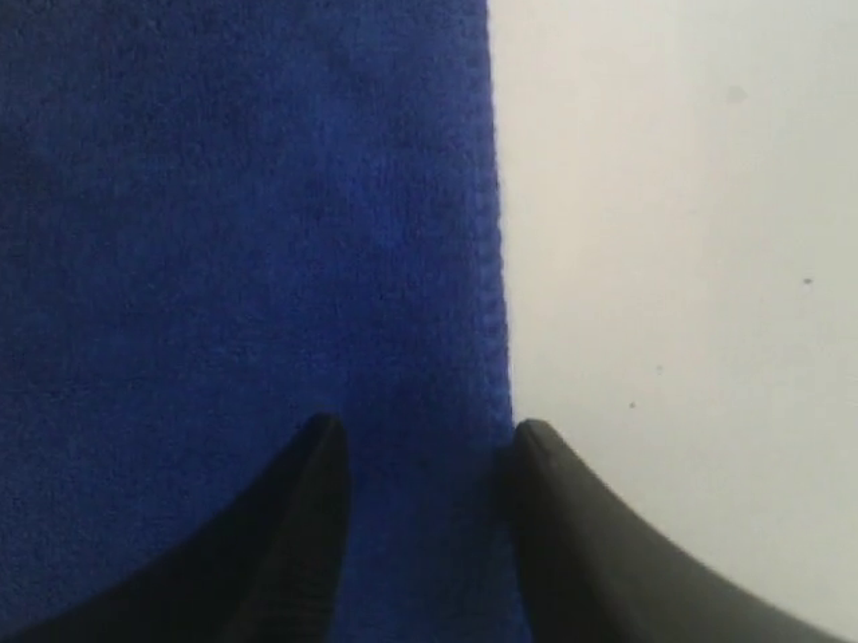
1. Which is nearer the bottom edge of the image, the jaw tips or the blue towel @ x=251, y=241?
The jaw tips.
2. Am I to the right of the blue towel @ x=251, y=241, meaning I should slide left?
Yes.
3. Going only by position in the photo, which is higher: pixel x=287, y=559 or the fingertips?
The fingertips.
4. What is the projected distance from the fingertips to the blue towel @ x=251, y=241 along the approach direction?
0.6 inches.
